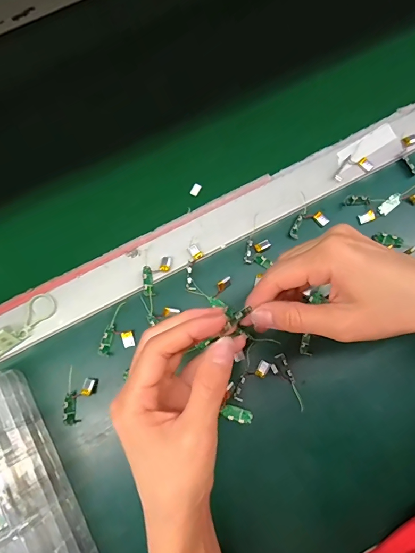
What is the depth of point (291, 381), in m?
0.333
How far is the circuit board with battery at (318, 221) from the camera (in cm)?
36.0
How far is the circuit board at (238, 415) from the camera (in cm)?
33.3
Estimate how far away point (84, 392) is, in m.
0.326
